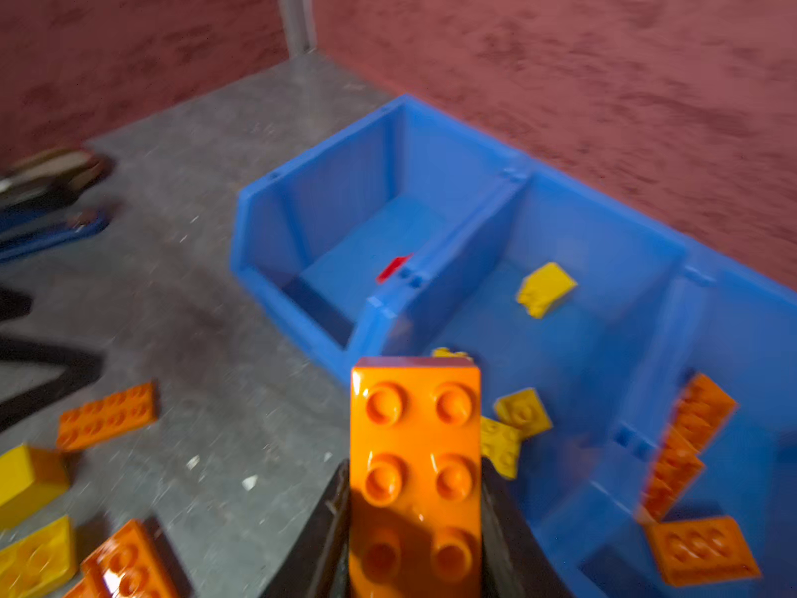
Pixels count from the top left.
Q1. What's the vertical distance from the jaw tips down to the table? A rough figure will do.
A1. 19 cm.

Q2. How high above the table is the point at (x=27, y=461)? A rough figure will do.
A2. 3 cm.

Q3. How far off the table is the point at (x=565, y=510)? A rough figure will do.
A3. 9 cm.

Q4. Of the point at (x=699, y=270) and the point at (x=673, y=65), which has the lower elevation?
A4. The point at (x=699, y=270).

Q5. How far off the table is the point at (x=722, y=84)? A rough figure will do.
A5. 15 cm.

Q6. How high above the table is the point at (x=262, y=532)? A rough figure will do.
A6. 0 cm.

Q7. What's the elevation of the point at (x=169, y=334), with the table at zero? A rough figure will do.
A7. 0 cm.

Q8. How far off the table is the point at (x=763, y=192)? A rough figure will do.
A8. 8 cm.

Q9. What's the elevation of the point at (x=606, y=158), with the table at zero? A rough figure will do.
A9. 4 cm.

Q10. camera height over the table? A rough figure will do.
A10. 30 cm.

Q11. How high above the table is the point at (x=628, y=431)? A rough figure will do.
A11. 11 cm.

